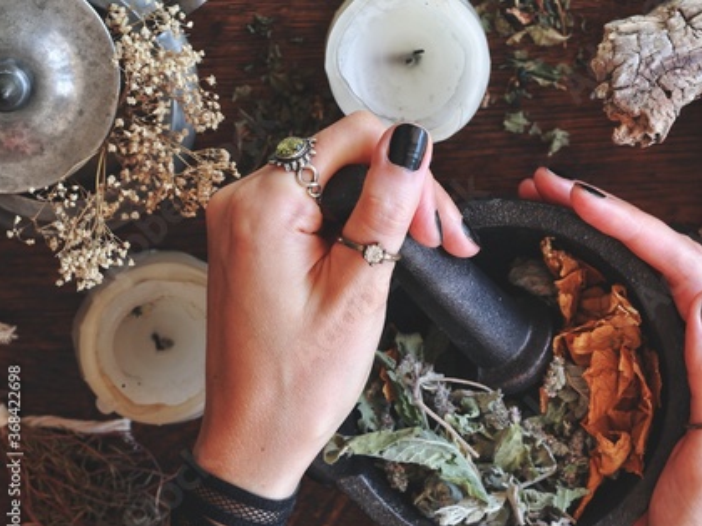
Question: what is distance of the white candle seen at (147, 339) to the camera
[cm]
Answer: Estimated at 64.1 cm.

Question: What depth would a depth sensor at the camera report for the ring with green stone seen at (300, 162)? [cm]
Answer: Somewhere near 52.7 cm.

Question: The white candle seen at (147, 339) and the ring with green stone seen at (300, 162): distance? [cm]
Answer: Looks like 14.8 cm.

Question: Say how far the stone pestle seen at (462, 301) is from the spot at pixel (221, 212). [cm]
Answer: My estimate is 8.9 cm.

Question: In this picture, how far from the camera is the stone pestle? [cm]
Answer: 55.1 cm.

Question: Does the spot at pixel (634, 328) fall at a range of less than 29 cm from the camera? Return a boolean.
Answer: False

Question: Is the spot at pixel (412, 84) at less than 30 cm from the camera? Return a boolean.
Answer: False

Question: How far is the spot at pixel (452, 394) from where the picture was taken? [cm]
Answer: It's about 59.1 cm away.

